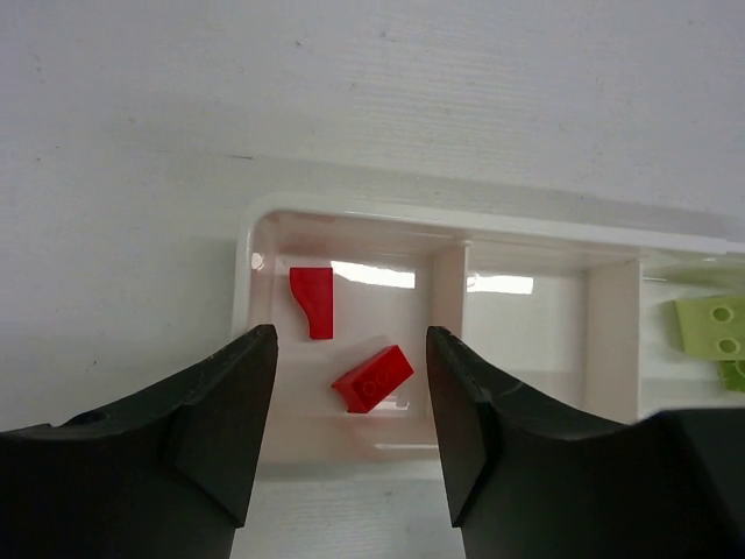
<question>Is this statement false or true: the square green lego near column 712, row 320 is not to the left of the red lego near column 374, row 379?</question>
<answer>true</answer>
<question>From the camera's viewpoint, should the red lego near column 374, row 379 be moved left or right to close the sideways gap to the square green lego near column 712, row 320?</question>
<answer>right</answer>
